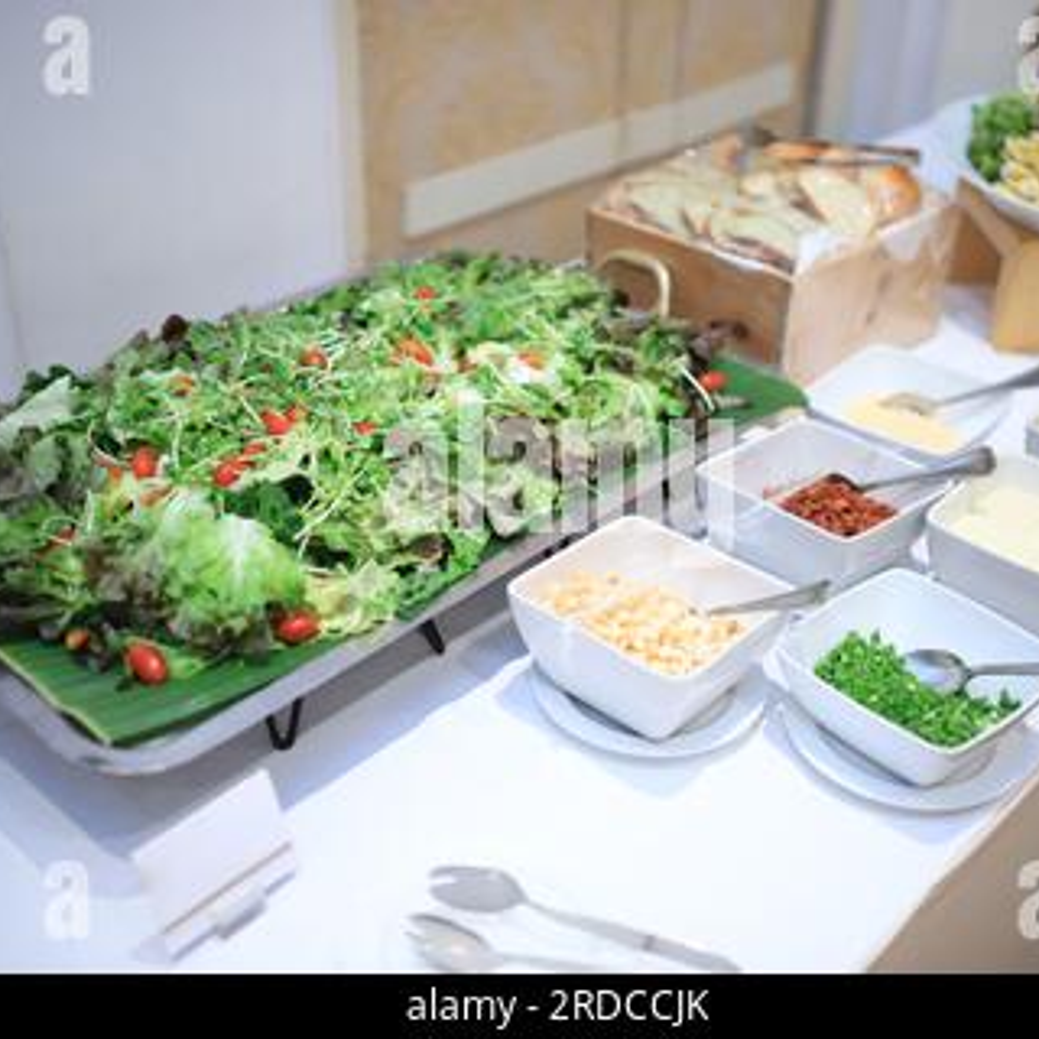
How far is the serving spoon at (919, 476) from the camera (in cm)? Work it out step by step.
Edge pixels: (851, 487), (996, 458)
Physical size parallel to the image plane ≈ 14.1 cm
Size in the image = √((996 - 851)² + (487 - 458)²) = 148 px
Focal length ≈ 1270 px
Depth = focal length · physical size / size in the image = 1270 · 14.1 / 148 = 121.0 cm
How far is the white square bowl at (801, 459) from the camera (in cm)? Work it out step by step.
Edge pixels: (713, 457), (907, 560)
Physical size parallel to the image plane ≈ 20.8 cm
Size in the image = √((907 - 713)² + (560 - 457)²) = 220 px
Depth = focal length · physical size / size in the image = 1270 · 20.8 / 220 = 120.1 cm
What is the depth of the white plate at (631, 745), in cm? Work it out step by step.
Edge pixels: (535, 702), (767, 703)
Physical size parallel to the image plane ≈ 19.0 cm
Size in the image = √((767 - 535)² + (703 - 702)²) = 232 px
Depth = focal length · physical size / size in the image = 1270 · 19.0 / 232 = 104.0 cm
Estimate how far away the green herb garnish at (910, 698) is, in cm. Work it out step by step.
Edge pixels: (825, 653), (989, 728)
Physical size parallel to the image plane ≈ 14.3 cm
Size in the image = √((989 - 825)² + (728 - 653)²) = 180 px
Depth = focal length · physical size / size in the image = 1270 · 14.3 / 180 = 100.9 cm
